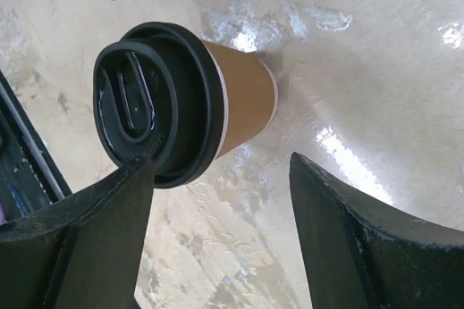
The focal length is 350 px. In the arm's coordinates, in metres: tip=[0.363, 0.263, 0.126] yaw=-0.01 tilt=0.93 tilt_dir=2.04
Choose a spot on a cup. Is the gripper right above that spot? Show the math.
Cup: pixel (181, 99)
Going straight down, the gripper lands at: (307, 133)
Offset right in the picture: about -0.022 m
Offset up in the picture: about 0.025 m
Picture right, in the arm's axes = (cos(yaw), sin(yaw)) = (cos(-0.01), sin(-0.01)) = (1.000, -0.010)
Picture up, in the arm's axes = (-sin(yaw), cos(yaw)) = (0.010, 1.000)
Move = offset right * picture right + offset up * picture up = -0.022 * (1.000, -0.010) + 0.025 * (0.010, 1.000) = (-0.022, 0.025) m
New position = tip + move = (0.363, 0.263) + (-0.022, 0.025) = (0.341, 0.288) m
Length of the move = sqrt((-0.022)^2 + 0.025^2) = 0.033 m
Lined up (within 0.02 m)? 0.033 >= 0.02, so no
